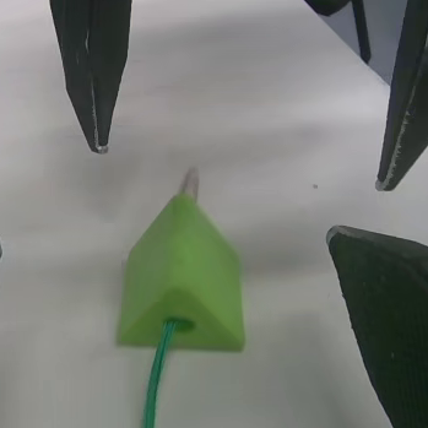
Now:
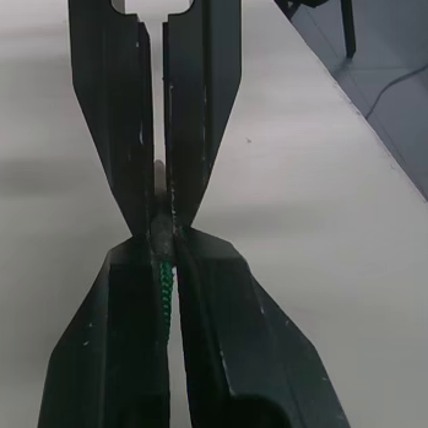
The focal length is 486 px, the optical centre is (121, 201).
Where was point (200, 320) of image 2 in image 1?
on the gripper
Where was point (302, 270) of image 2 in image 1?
hidden
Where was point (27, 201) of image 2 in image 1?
[47, 277]
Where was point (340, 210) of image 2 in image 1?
out of view
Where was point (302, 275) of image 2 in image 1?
hidden
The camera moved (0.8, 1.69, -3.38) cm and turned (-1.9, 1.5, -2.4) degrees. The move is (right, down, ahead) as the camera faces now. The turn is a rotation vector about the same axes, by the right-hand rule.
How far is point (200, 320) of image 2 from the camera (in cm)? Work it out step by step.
In image 1: it moves with the camera, so can't triangulate
Depth: about 7.0 cm
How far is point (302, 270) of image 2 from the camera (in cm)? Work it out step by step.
In image 1: hidden, so can't triangulate
Depth: about 15.2 cm
